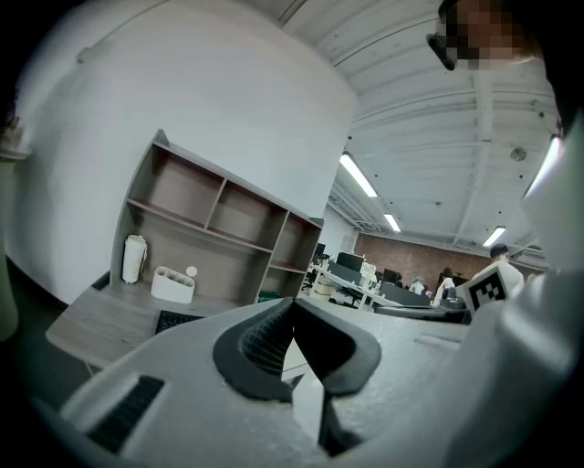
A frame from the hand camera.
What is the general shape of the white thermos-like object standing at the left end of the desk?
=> Roughly cylindrical
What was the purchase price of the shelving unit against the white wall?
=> The photo cannot show its price.
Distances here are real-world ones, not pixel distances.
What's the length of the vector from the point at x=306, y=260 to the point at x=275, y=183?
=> roughly 0.471 m
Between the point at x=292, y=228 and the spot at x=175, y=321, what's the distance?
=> roughly 0.714 m
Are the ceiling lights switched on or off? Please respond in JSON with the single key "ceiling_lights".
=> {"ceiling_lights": "on"}
